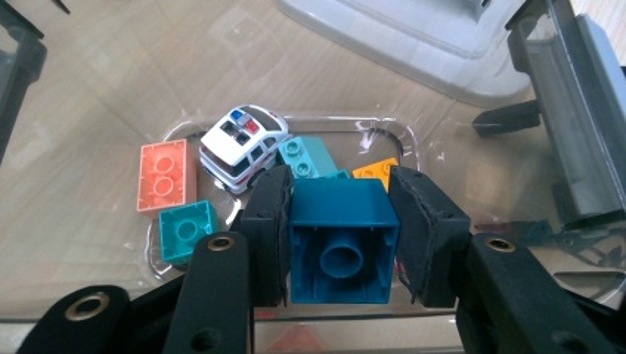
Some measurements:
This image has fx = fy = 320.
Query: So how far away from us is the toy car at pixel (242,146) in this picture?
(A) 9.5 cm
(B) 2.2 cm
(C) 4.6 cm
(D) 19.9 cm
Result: (D)
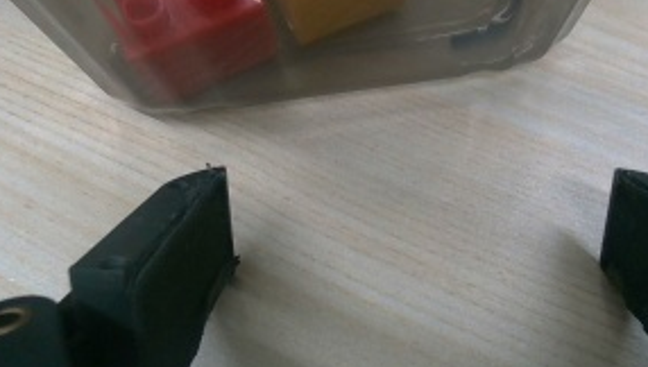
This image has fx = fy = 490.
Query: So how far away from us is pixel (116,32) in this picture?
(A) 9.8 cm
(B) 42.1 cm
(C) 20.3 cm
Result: (A)
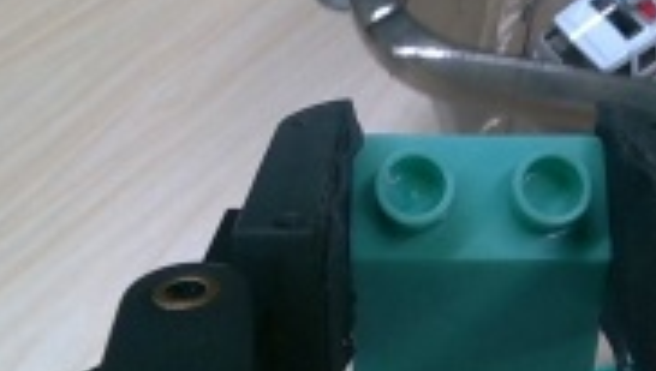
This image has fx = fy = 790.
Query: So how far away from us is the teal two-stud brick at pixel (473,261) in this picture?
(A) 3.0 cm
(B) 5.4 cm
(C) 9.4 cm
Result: (C)
